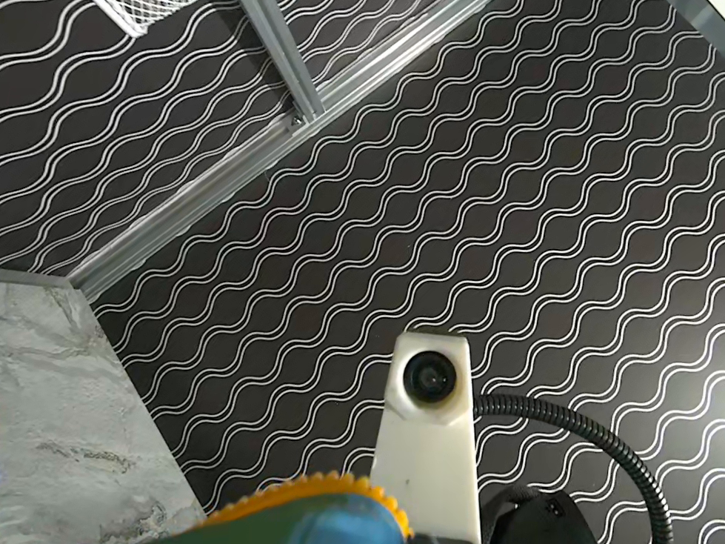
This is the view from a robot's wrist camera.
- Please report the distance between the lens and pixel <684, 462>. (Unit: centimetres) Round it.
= 58
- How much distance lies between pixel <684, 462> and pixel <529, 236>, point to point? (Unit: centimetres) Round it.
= 31
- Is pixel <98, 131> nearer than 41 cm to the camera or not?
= no
